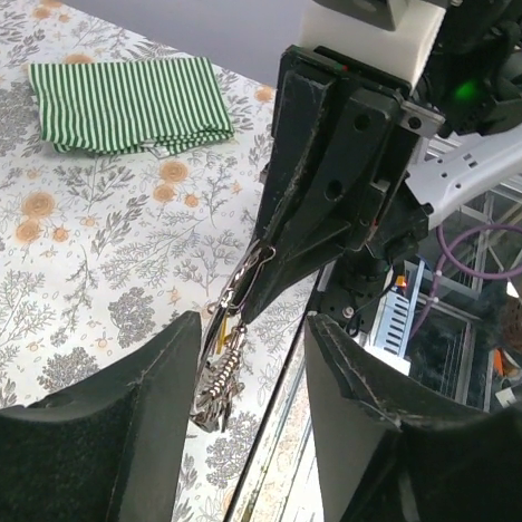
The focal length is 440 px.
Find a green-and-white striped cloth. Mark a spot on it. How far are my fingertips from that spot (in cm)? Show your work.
Where the fingertips would meet: at (249, 321), depth ≈ 14.9 cm
Green-and-white striped cloth: at (162, 107), depth ≈ 65.3 cm
Ahead = object depth − fingertip depth = 65.3 − 14.9 = 50.4 cm
Right of the fingertips ≈ -14.4 cm
Down from the fingertips ≈ -25.9 cm
Distance = √(ahead² + right² + down²) = √(50.4² + (-14.4)² + (-25.9)²) = 58.5 cm
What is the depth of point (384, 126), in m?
0.182
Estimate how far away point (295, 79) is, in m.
0.190
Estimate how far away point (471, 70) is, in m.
0.274
